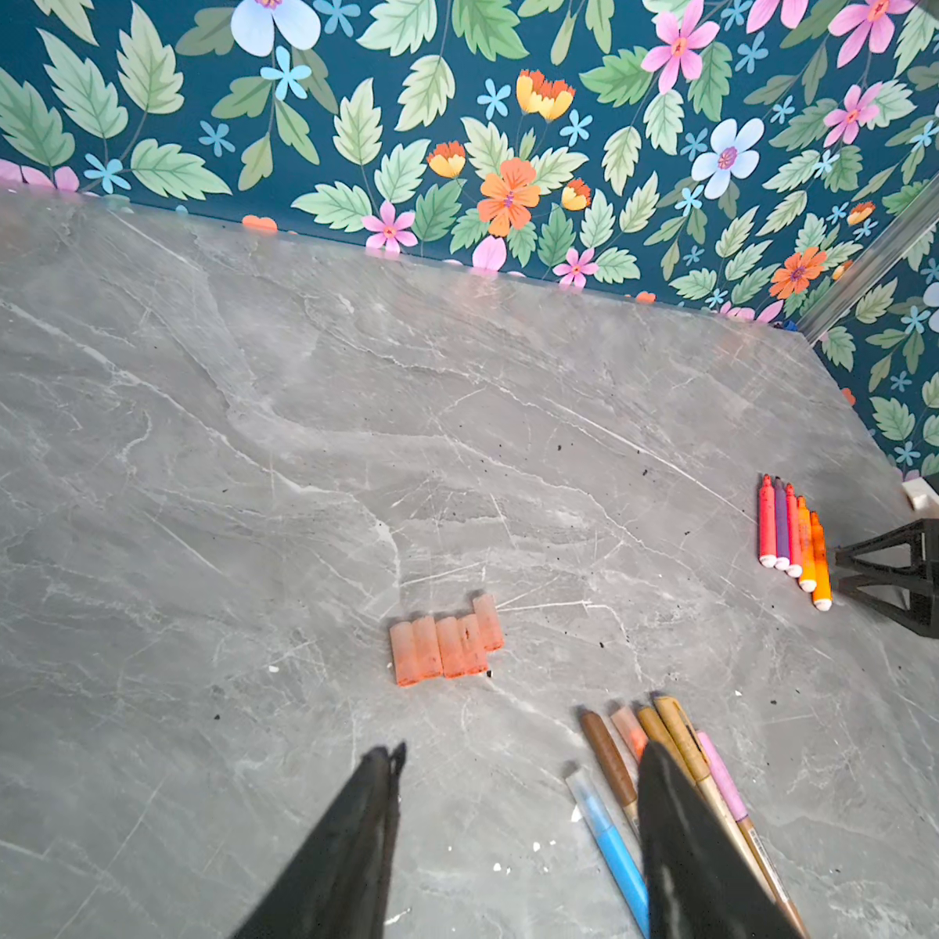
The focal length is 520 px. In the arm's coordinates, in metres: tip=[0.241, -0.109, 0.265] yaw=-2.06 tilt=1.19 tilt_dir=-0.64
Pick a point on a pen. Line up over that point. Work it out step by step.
Pen: at (595, 813)
Going straight down, the gripper lands at: (348, 881)
Gap right in the image: about 0.147 m
Gap up in the image: about 0.036 m
Image right, in the arm's axes = (cos(yaw), sin(yaw)) = (cos(-2.06), sin(-2.06)) = (-0.470, -0.883)
Image up, in the arm's axes = (-sin(yaw), cos(yaw)) = (0.883, -0.470)
Move = gap right * image right + gap up * image up = 0.147 * (-0.470, -0.883) + 0.036 * (0.883, -0.470) = (-0.037, -0.147) m
New position = tip + move = (0.241, -0.109) + (-0.037, -0.147) = (0.204, -0.256) m
Distance to move = sqrt((-0.037)^2 + (-0.147)^2) = 0.152 m
Lined up already (within 0.02 m)? 0.152 >= 0.02, so no
